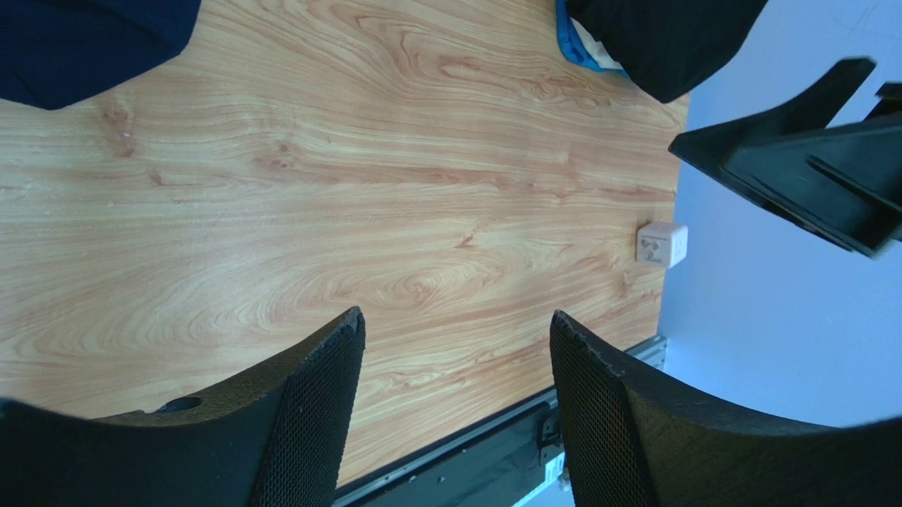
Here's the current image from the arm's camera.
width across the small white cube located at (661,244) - 3.0 in
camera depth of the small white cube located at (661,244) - 27.0 in
